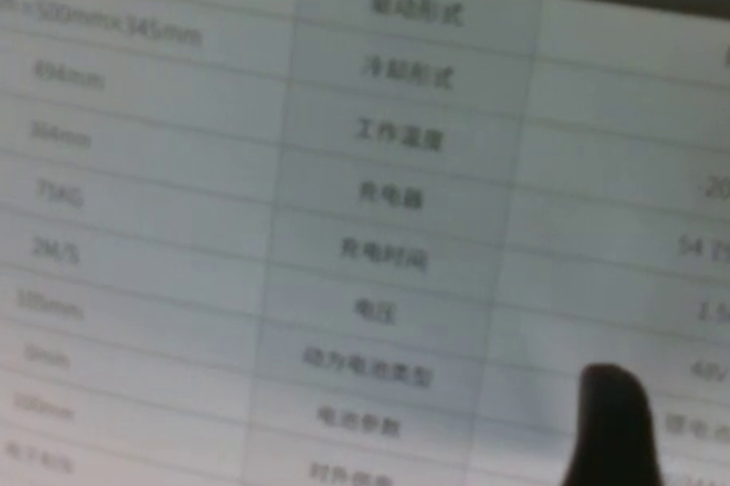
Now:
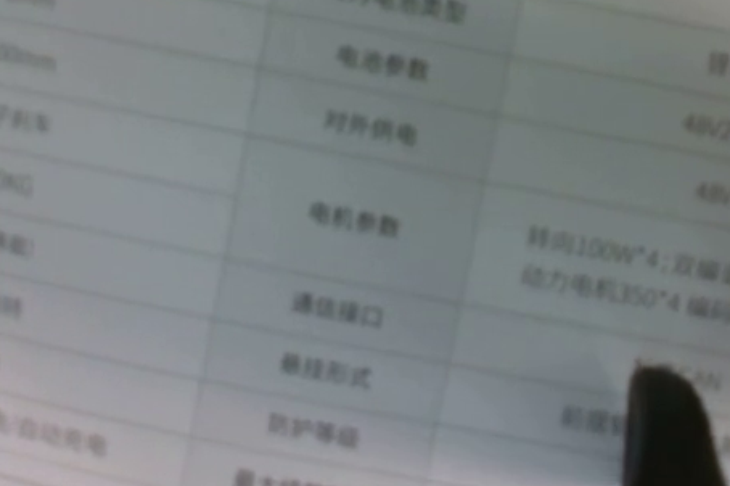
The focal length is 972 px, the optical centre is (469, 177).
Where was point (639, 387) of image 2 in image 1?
on the gripper
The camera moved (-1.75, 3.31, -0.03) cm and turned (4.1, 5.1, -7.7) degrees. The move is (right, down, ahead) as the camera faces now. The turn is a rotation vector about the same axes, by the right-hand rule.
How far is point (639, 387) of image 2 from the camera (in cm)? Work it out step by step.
Same point in image 1: it moves with the camera, so can't triangulate
Estimated depth ~ 11.2 cm
